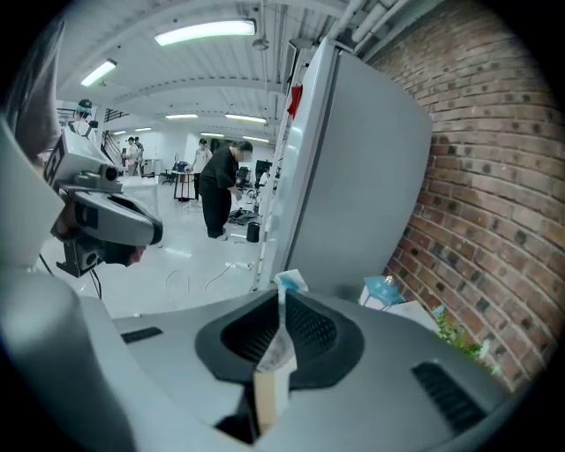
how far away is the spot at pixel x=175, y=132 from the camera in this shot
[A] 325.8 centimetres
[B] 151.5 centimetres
[A]
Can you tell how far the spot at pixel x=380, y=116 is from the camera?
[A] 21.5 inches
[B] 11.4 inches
[B]
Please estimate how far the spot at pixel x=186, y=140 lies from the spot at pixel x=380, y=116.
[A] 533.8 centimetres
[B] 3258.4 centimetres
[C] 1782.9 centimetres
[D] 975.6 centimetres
[A]
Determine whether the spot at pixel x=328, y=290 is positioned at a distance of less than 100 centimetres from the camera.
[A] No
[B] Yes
[B]
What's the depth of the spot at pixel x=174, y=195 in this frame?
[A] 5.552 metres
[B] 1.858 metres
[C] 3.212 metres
[C]
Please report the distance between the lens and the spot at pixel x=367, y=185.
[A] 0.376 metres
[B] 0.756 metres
[A]
